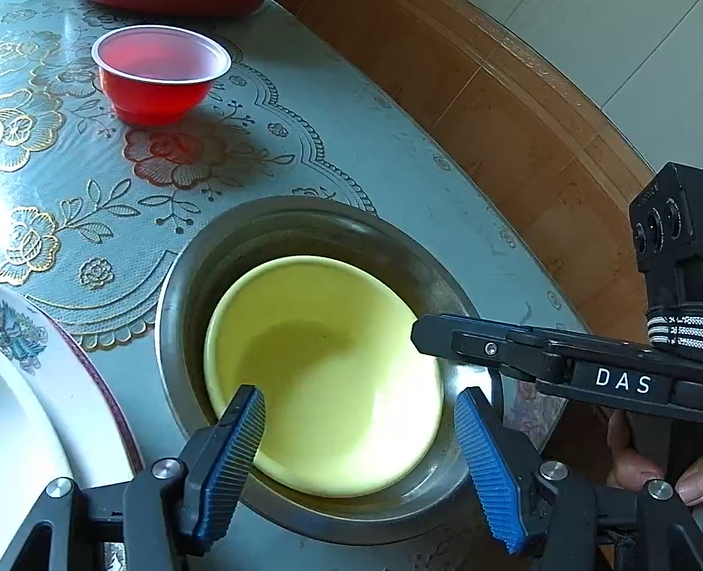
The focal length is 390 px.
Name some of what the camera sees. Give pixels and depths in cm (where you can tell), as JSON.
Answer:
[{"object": "steel basin", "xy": [299, 229], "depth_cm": 20.2}, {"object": "red plastic bowl", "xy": [160, 71]}, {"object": "patterned plate", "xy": [9, 317]}, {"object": "yellow bowl", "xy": [324, 367], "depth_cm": 20.4}]

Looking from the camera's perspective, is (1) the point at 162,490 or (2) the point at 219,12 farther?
(2) the point at 219,12

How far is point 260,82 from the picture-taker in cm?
38.1

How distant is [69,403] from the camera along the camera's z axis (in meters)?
0.109

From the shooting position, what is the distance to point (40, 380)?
0.109m

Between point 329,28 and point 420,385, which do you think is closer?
point 420,385

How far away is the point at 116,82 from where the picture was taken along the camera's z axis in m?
0.208

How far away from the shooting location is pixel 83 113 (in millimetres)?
236

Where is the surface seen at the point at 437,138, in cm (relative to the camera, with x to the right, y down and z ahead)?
(28.3, -48.8, 120.4)

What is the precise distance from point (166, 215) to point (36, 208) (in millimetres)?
91

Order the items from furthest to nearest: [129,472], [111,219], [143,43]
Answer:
[143,43] > [111,219] > [129,472]

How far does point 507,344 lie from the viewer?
14.6cm

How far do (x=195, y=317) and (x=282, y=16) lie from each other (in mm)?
649

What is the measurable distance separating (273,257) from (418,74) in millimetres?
1219

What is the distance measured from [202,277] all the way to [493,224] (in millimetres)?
374

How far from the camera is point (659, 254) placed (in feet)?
0.481

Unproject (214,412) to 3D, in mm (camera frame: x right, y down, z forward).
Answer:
(-53, 49, 138)

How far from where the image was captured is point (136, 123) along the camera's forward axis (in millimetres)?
253
